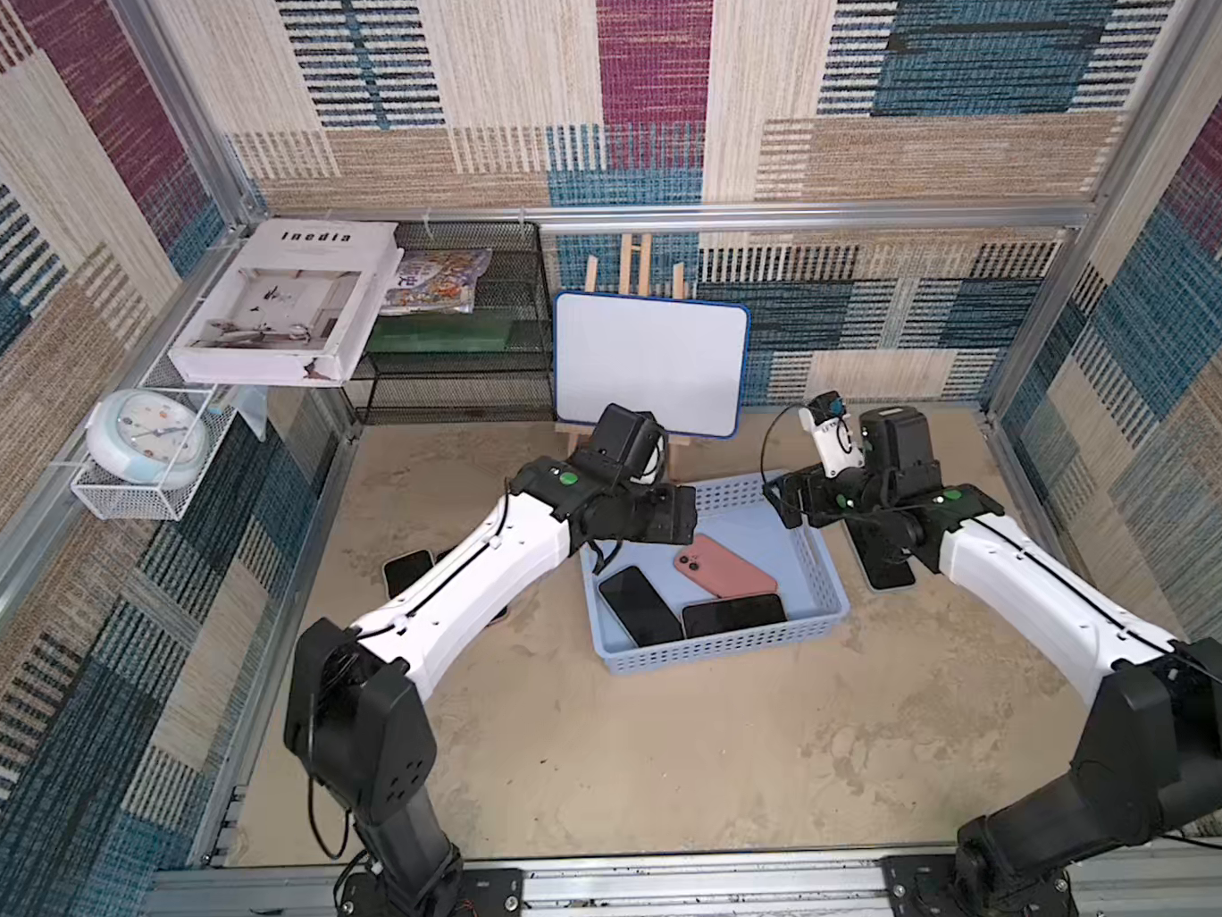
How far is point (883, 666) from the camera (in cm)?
92.8
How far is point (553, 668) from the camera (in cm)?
93.5
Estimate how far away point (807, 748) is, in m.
0.86
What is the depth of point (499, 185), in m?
0.93
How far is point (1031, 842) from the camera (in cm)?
59.8
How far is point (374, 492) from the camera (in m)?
1.13
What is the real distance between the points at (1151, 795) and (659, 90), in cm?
85.3
